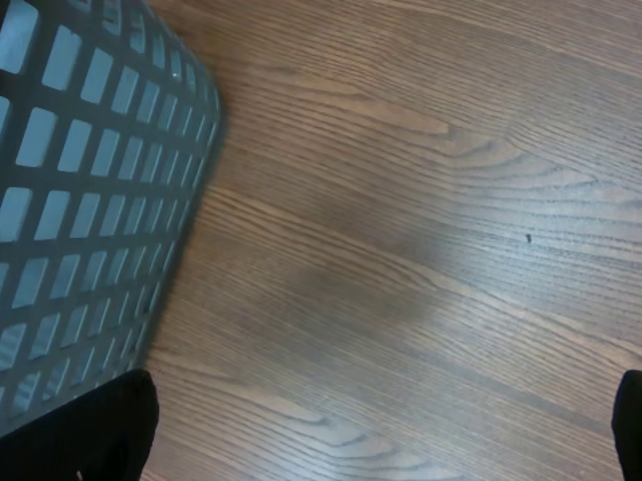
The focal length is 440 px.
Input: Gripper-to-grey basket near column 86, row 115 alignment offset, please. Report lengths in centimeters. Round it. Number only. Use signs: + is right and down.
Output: [-15, -3]
